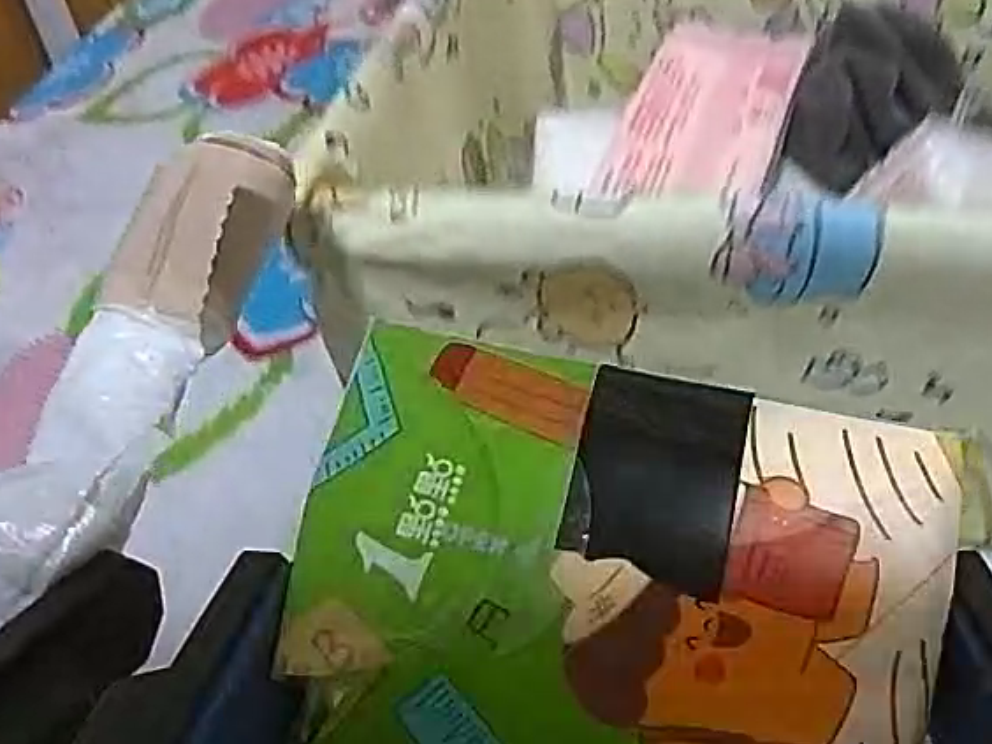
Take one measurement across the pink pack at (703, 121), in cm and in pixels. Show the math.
Physical size ≈ 4.0 cm
Edges: (629, 98), (777, 144)
Apparent size = √((777 − 629)² + (144 − 98)²) = 155 px
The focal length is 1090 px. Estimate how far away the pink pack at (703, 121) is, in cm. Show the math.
Depth = focal length × physical size / apparent size = 1090 × 4.0 / 155 = 28.1 cm
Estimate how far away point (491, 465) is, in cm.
11.4
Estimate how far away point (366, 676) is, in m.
0.10
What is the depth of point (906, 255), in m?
0.18
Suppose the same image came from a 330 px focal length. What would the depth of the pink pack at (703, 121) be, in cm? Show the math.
Depth = focal length × physical size / apparent size = 330 × 4.0 / 155 = 8.5 cm
